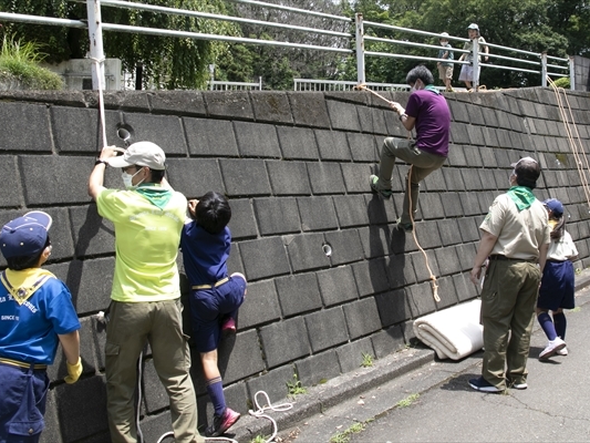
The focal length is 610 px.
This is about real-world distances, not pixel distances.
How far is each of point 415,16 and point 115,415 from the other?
37302mm

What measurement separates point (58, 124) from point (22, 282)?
53.6 inches

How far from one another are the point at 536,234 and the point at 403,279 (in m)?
1.74

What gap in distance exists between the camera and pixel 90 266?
13.8 ft

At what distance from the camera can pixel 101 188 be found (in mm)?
3955

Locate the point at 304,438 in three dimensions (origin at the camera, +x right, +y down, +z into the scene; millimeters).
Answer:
(80, 1720, 4851)

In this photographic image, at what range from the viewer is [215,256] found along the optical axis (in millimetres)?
4558

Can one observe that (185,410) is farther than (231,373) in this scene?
No

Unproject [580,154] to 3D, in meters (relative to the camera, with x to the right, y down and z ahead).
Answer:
(6.21, -1.46, 13.20)

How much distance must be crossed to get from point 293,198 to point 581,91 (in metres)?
11.2

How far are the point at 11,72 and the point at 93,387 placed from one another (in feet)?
10.6

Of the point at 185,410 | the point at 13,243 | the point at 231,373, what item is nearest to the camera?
the point at 13,243

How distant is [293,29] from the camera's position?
22.6 ft

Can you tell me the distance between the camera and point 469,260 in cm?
852

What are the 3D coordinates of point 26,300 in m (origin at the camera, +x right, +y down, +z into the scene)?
(-1.42, 0.42, 3.25)

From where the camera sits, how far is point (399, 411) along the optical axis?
542 cm

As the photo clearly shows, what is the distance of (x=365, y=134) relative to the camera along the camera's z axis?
7.25 meters

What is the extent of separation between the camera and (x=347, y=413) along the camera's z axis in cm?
534

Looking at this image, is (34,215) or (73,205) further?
(73,205)

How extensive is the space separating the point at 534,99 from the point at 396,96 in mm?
5507

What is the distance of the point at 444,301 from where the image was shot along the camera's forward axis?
776 centimetres

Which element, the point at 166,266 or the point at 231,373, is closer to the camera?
the point at 166,266

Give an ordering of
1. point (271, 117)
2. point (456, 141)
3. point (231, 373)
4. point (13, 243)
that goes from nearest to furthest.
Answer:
point (13, 243), point (231, 373), point (271, 117), point (456, 141)
